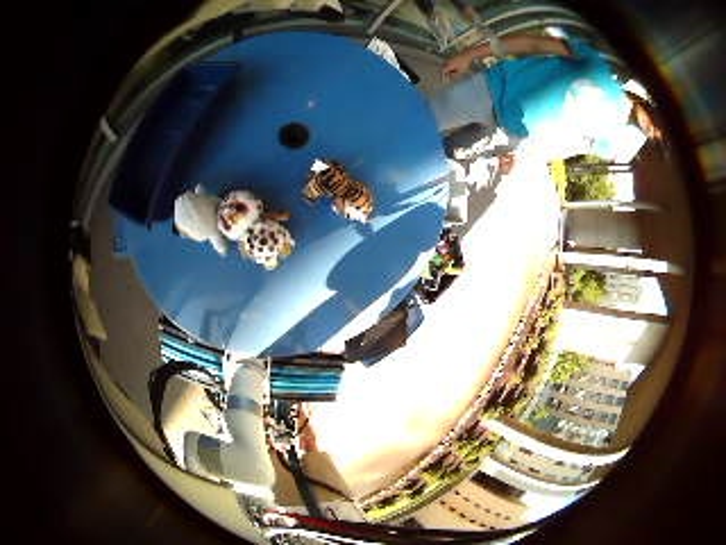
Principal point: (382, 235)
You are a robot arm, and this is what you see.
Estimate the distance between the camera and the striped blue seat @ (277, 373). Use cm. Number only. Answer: 37.0
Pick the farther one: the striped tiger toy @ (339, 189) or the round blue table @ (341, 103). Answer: round blue table
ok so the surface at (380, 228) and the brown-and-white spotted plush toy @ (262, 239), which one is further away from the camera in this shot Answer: surface at (380, 228)
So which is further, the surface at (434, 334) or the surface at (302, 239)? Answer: surface at (434, 334)
